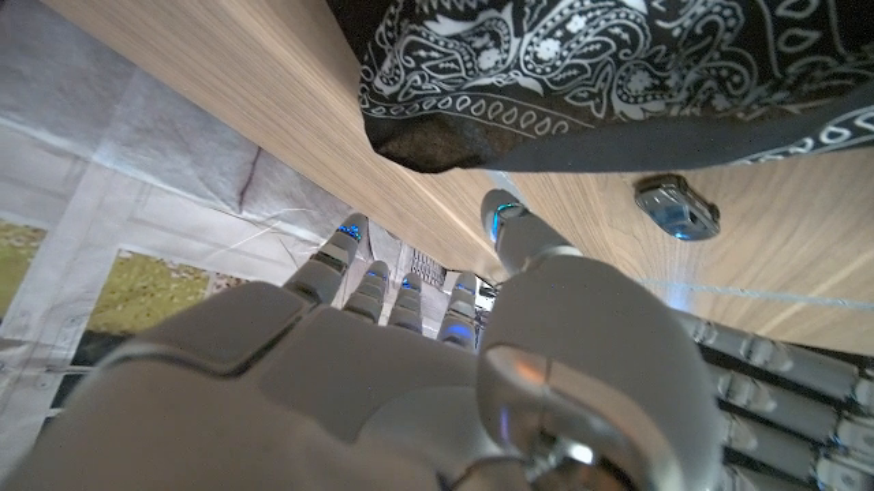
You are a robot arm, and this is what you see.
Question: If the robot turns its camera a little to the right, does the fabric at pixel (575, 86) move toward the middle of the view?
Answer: yes

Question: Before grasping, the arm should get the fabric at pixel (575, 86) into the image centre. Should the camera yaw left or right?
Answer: right

